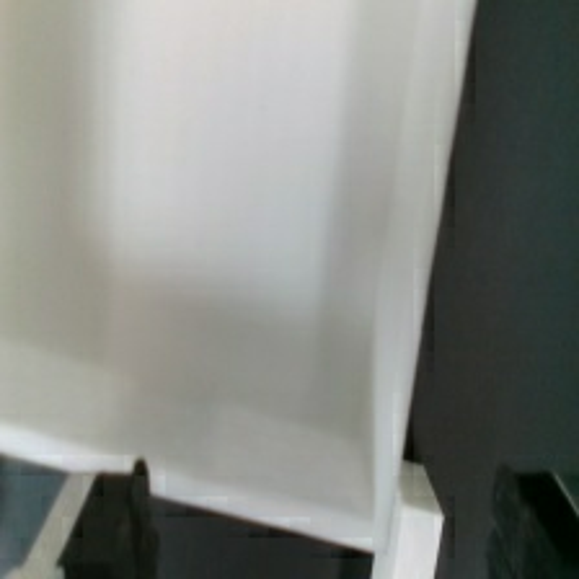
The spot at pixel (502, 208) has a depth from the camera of 21 centimeters.
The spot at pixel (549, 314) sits 22 centimeters from the camera.
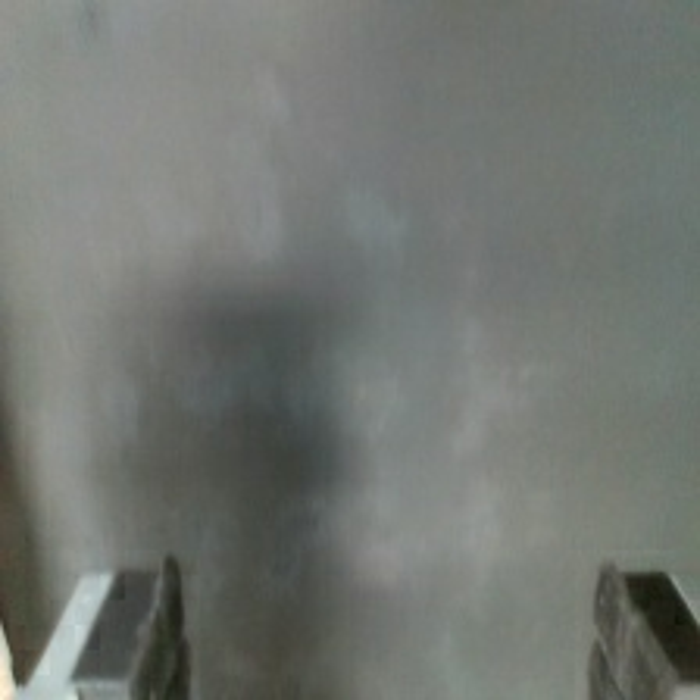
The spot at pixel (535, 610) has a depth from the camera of 17 centimeters.
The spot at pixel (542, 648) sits 18 centimeters from the camera.
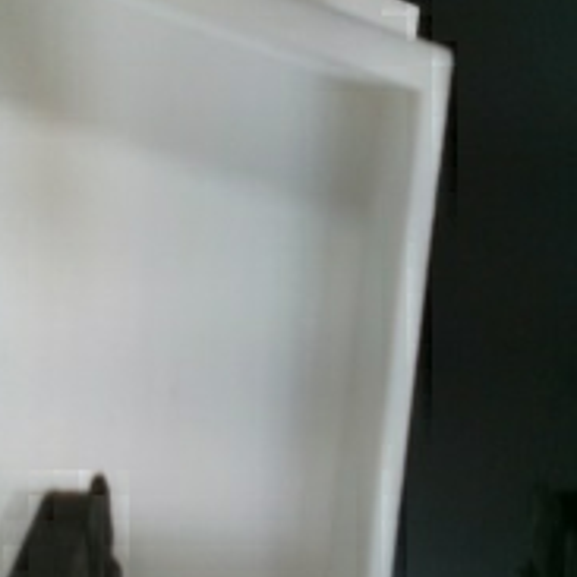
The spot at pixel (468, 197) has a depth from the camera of 21 centimeters.
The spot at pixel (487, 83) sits 20 centimeters from the camera.
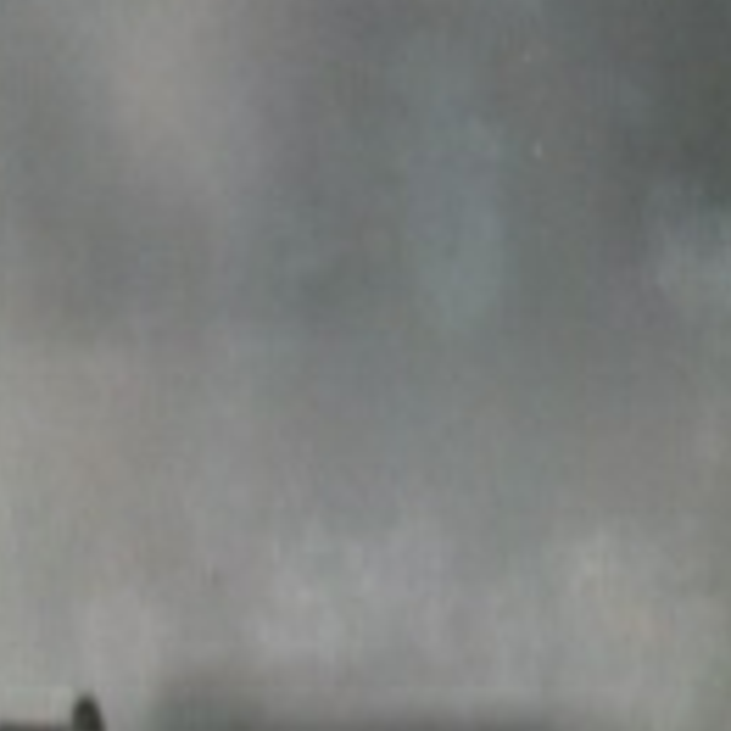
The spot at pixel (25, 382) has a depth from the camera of 11 centimeters.
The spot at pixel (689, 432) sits 11 centimeters from the camera.
